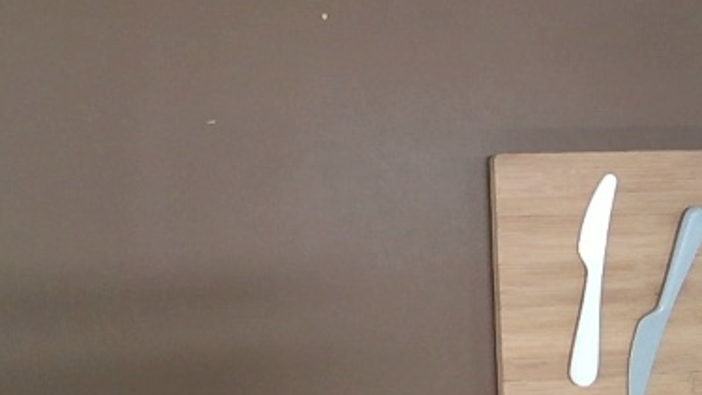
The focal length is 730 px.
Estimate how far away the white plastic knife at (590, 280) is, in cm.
59.8
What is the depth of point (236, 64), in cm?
59.3
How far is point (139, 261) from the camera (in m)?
0.571
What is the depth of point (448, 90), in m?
0.610
